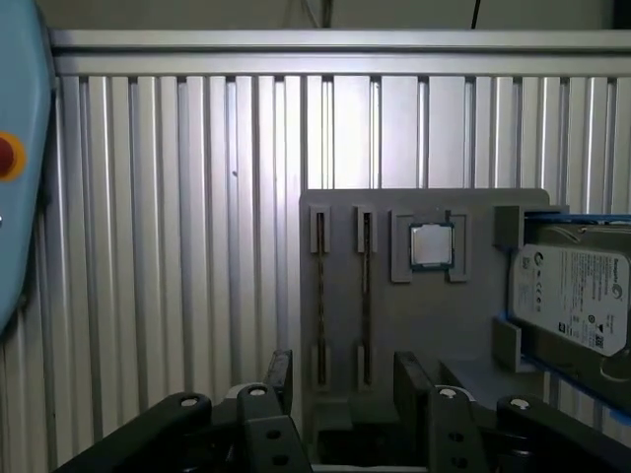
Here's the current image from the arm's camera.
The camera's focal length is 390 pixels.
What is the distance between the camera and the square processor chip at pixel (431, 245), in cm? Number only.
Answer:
30.7
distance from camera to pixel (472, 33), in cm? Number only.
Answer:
31.3
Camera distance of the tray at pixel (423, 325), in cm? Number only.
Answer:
32.2
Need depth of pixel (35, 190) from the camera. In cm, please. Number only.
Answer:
29.5
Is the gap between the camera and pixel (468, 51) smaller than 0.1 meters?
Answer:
no
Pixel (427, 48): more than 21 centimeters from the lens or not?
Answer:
yes
